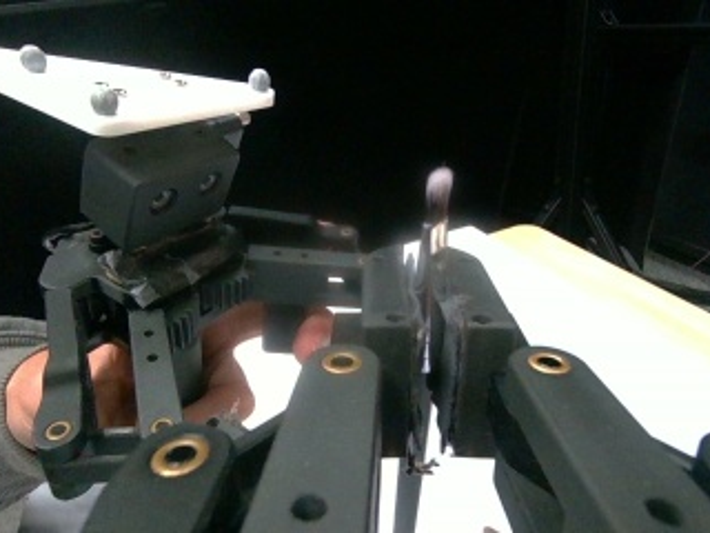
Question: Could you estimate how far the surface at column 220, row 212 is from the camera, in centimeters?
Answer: Roughly 18.6 cm.

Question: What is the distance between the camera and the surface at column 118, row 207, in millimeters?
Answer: Roughly 140 mm.

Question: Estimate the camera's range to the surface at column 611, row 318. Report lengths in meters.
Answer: Roughly 0.435 m.

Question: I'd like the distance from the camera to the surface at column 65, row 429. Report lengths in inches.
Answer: Roughly 4.5 in.

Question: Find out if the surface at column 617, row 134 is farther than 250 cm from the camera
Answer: No.

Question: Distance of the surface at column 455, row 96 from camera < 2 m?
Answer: Yes.

